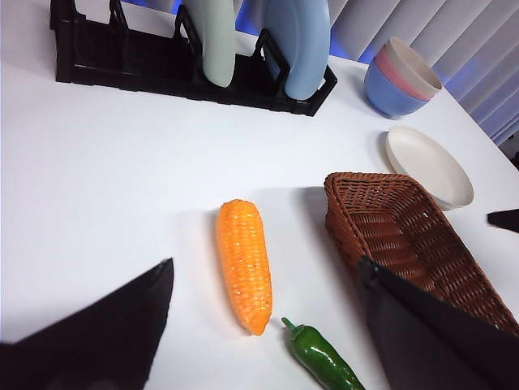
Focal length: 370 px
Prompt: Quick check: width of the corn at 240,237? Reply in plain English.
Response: 4.5 cm, roughly.

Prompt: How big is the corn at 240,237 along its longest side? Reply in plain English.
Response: It's about 13.1 cm long.

